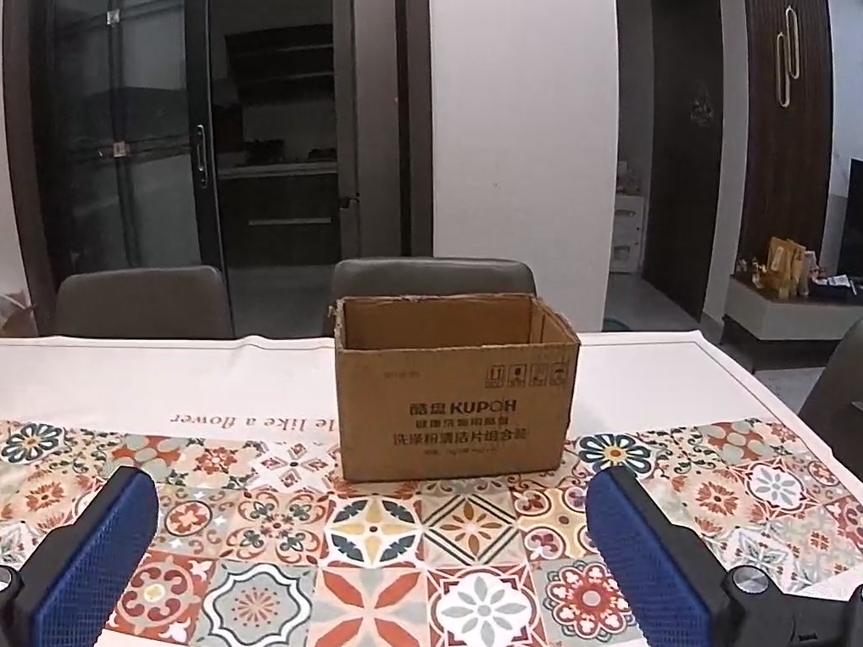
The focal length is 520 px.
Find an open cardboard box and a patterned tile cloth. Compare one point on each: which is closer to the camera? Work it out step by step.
Open cardboard box: pixel (456, 404), depth ~ 48.8 cm
Patterned tile cloth: pixel (378, 552), depth ~ 43.4 cm
Compare the depths: 43.4 < 48.8
Closer to the camera: patterned tile cloth
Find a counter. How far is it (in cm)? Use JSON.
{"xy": [293, 365], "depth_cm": 79.0}
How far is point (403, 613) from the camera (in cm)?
36.7
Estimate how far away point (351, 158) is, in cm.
179.5
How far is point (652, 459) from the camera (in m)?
0.525
